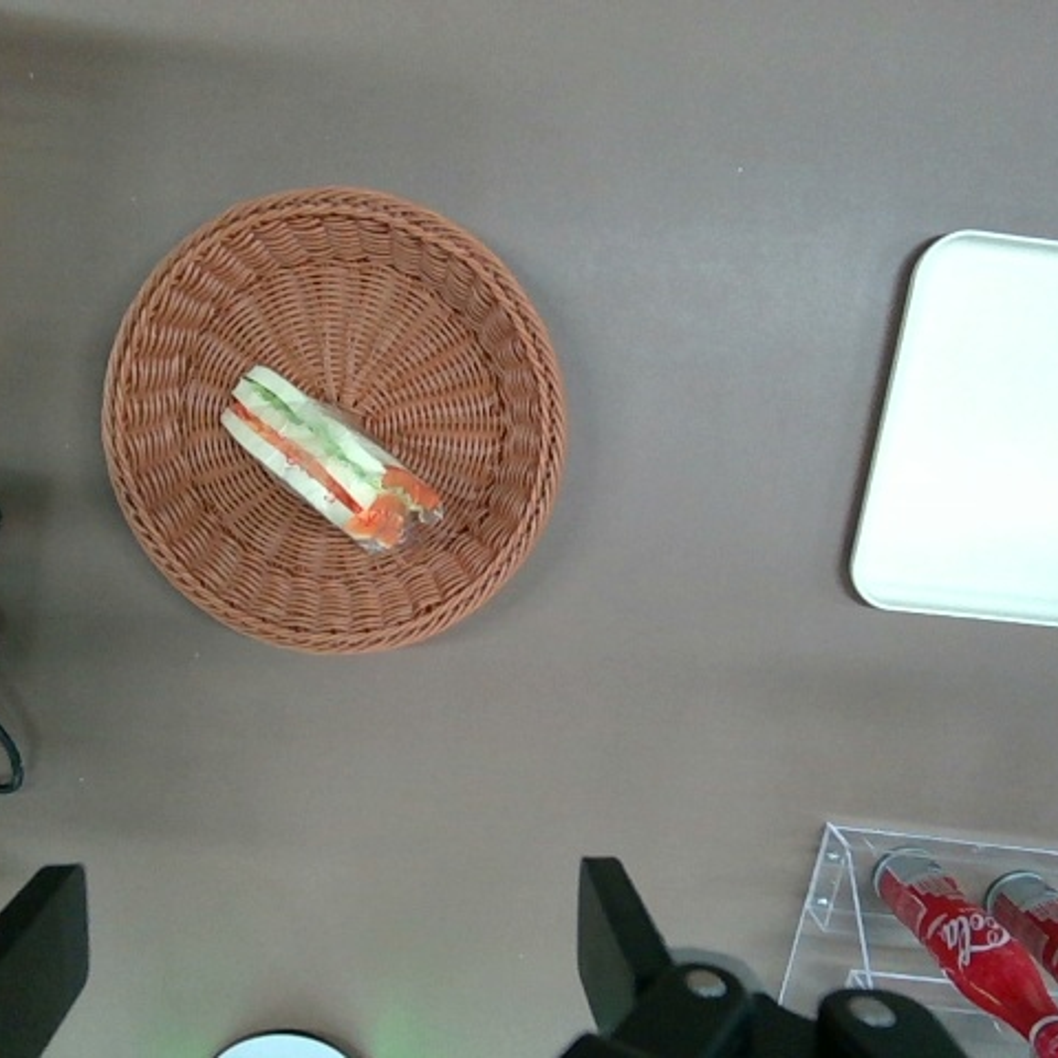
With the gripper opened to 5 in, will the basket at (184,373) fit between the fingers? True or false? -> false
What is the maximum extent of the sandwich at (329,457)? No need to be exact. -> about 6 in
How wide must the gripper open to fit around the sandwich at (329,457)? No need to be exact. -> about 2 in
